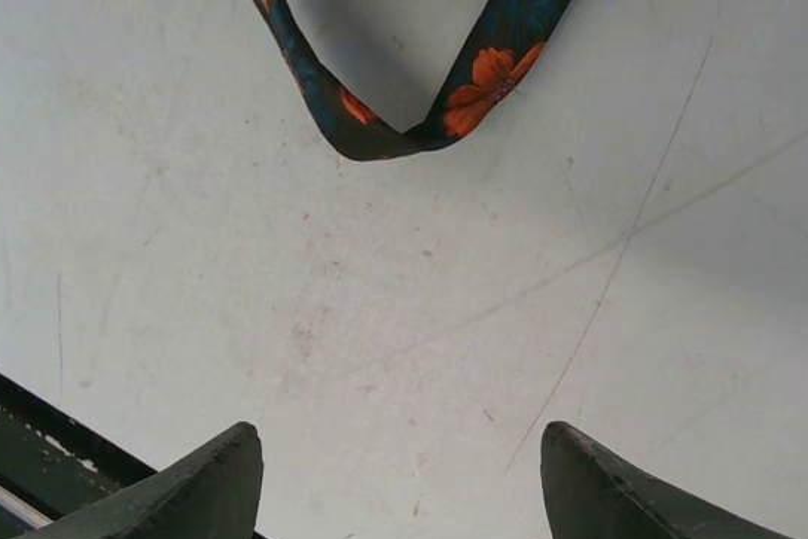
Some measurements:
With respect to the fingers, the flowered fabric at (x=362, y=145) is located on the left.
The approach-axis offset between the TCP and the flowered fabric at (x=362, y=145) is 151 millimetres.
